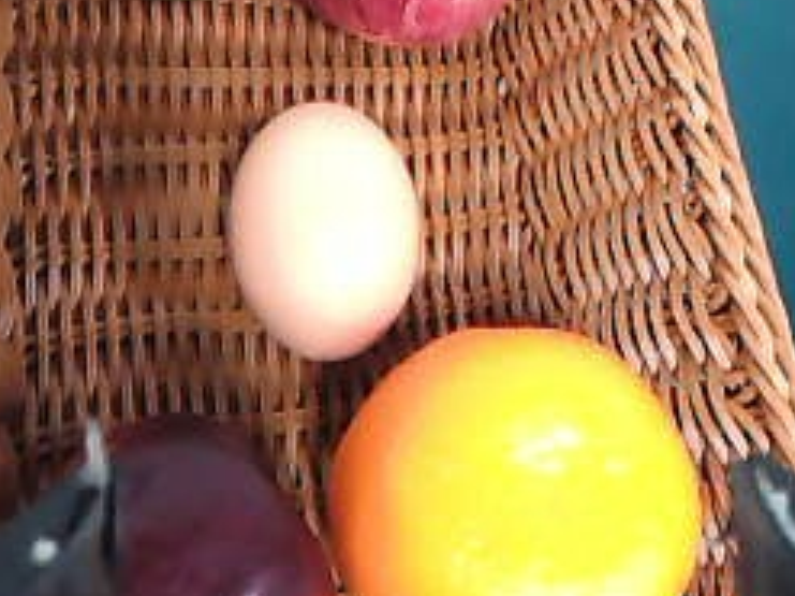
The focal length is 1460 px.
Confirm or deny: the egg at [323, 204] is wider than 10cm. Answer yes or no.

no

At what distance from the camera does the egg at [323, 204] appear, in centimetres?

It's roughly 32.5cm from the lens.

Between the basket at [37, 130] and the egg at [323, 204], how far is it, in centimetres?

About 7.9cm.

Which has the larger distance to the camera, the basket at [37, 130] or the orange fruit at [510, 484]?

The basket lies farther out.

